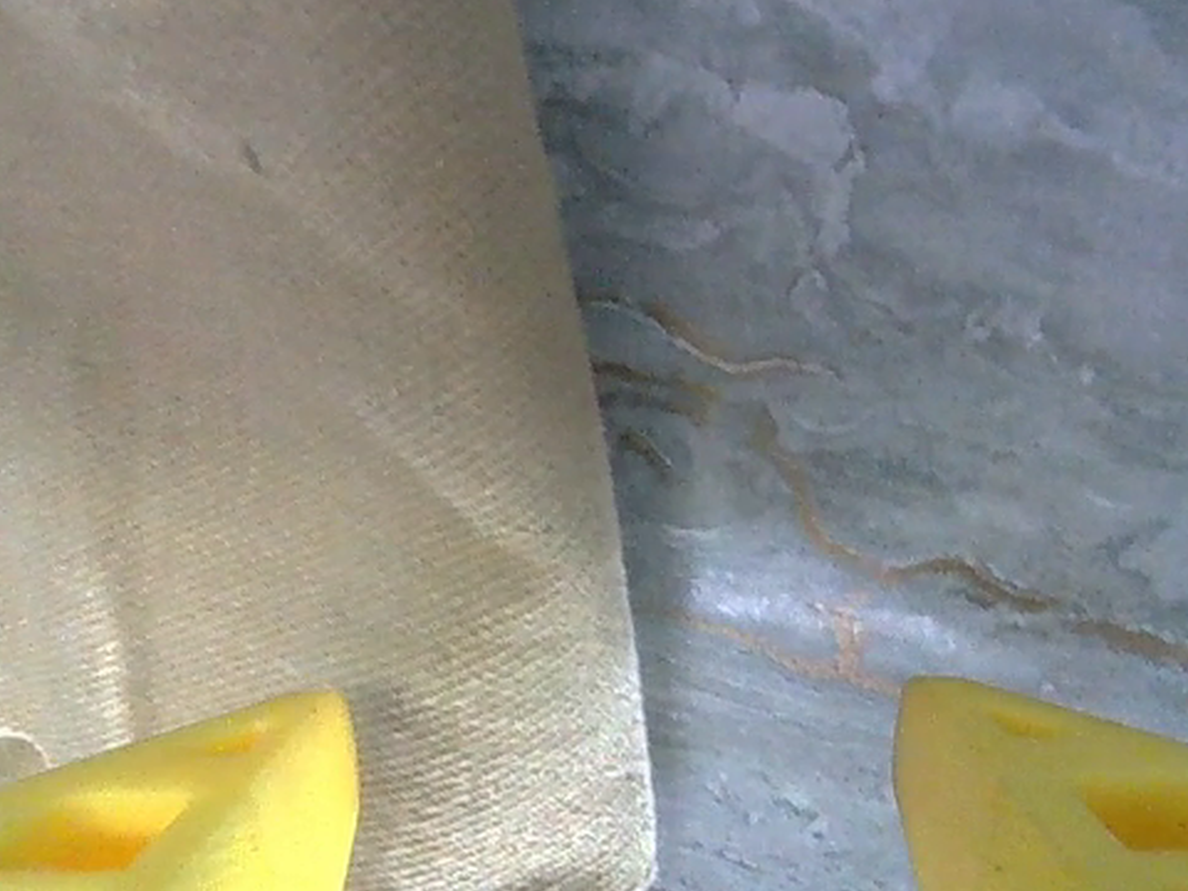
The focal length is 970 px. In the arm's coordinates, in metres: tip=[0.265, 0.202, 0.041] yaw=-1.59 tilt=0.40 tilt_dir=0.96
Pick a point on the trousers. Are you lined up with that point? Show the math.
Trousers: pixel (191, 318)
Spot straight below the gripper: (695, 612)
Gap right in the image ≈ -0.058 m
Gap up in the image ≈ 0.037 m
Image right, in the arm's axes = (cos(yaw), sin(yaw)) = (cos(-1.59), sin(-1.59)) = (-0.019, -1.000)
Image up, in the arm's axes = (-sin(yaw), cos(yaw)) = (1.000, -0.019)
Move = gap right × image right + gap up × image up = -0.058 × (-0.019, -1.000) + 0.037 × (1.000, -0.019) = (0.038, 0.057) m
Target = tip + move = (0.265, 0.202) + (0.038, 0.057) = (0.303, 0.259) m
Length of the move = √(0.038² + 0.057²) = 0.069 m
Lined up (within 0.02 m)? 0.069 ≥ 0.02, so no
